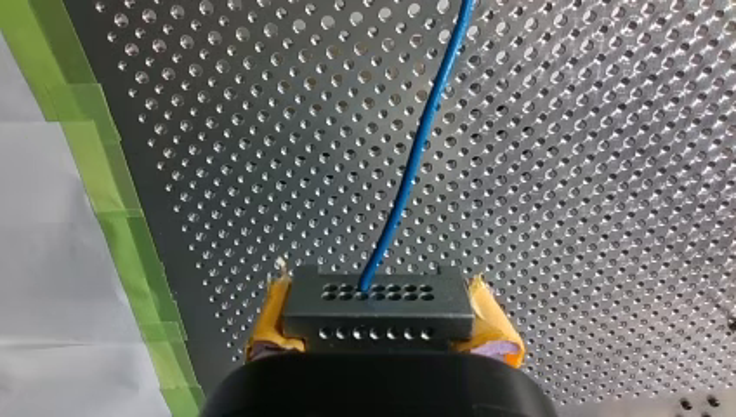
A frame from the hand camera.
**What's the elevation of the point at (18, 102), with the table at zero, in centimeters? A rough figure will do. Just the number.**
0

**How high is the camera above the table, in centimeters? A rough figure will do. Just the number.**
38

